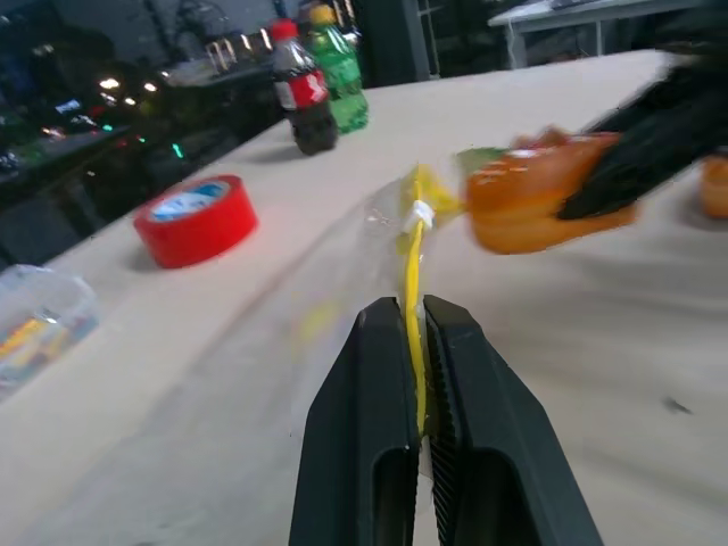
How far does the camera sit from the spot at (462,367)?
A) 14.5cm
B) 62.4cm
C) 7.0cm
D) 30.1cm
C)
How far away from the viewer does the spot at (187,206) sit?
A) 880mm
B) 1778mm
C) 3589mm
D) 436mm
D)
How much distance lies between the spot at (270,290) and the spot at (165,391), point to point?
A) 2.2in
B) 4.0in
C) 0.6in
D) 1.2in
B)
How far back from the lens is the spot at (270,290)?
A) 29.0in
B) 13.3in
B)
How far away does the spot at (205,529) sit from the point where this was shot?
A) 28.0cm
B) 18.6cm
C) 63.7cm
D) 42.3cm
B)
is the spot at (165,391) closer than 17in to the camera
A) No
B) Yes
B)
